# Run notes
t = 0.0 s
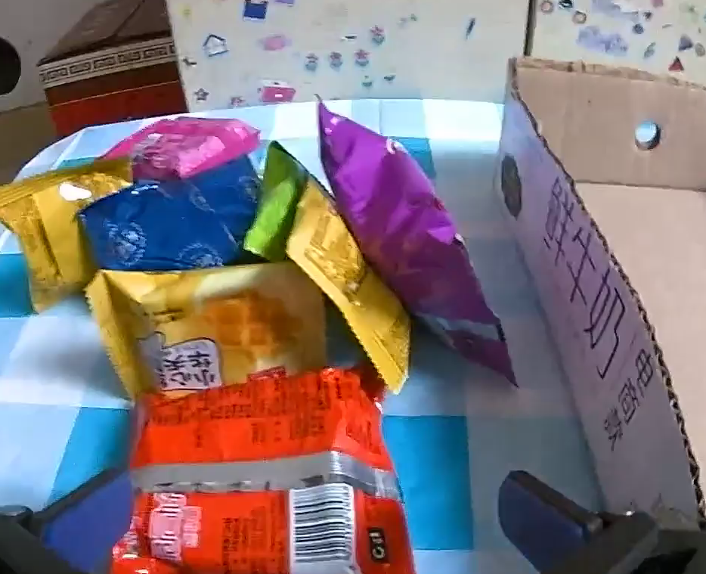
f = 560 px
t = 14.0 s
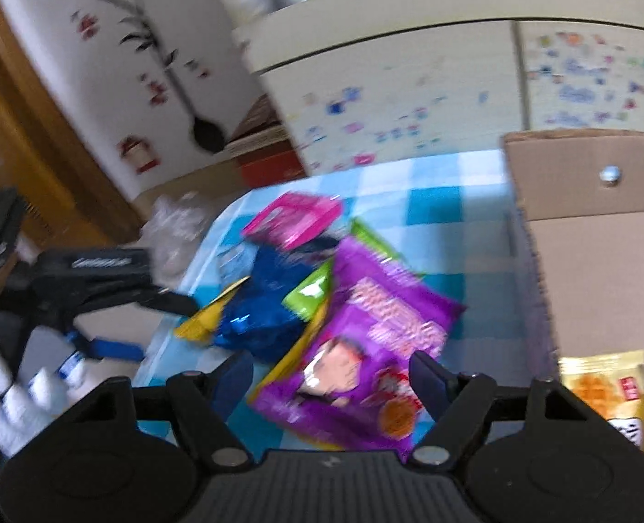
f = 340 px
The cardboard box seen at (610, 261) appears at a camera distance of 7 inches.
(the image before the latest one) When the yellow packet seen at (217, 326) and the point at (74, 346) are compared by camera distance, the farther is the point at (74, 346).
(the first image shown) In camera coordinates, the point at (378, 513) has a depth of 7 inches.
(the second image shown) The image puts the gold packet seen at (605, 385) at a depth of 5 inches.
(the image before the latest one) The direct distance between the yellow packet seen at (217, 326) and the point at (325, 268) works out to 2 inches.
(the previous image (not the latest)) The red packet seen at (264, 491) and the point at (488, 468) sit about 3 inches from each other.
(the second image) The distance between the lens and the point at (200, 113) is 36 inches.
